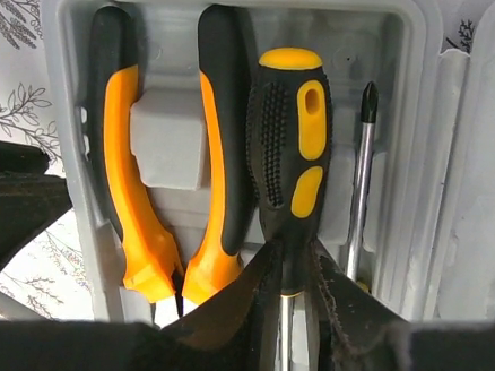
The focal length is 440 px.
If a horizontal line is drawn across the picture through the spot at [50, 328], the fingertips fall above it.
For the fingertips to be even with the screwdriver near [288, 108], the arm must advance 1.5 centimetres.
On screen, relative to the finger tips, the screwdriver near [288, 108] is higher.
